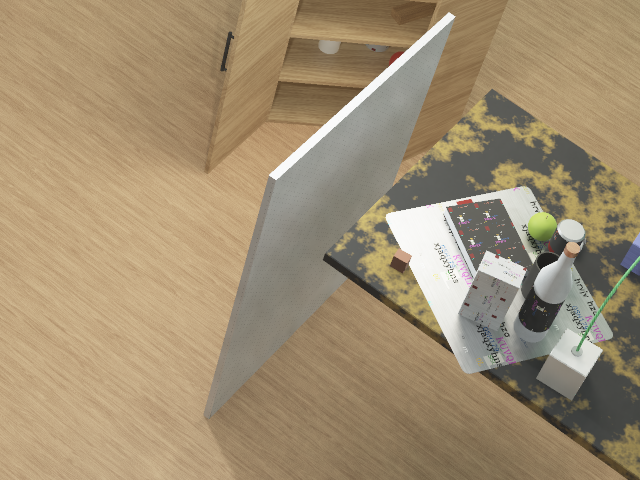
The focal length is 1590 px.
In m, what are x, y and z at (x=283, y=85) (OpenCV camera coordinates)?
(-0.116, -0.492, 5.072)

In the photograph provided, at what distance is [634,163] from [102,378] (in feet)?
6.389

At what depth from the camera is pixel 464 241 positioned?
3622 millimetres

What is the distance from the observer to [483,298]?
3456 millimetres

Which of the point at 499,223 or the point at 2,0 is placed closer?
the point at 499,223

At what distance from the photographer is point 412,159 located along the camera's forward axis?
5.007 metres

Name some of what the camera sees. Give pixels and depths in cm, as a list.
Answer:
- book (485, 233): 364.9 cm
- box (492, 291): 342.8 cm

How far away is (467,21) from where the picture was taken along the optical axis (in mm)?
4552

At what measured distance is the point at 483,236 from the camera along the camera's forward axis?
11.950 ft

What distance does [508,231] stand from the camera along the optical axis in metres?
3.667

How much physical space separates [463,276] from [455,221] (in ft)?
0.455

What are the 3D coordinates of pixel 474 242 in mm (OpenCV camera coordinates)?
(352, 6, 3626)

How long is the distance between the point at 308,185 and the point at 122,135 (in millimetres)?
1252

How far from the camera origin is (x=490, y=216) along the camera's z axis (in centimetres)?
368.3

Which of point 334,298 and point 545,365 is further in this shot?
point 334,298

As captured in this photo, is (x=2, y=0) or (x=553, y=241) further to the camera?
(x=2, y=0)

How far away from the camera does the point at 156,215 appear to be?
4.670 metres

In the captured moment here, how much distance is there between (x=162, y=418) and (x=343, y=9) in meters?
1.374
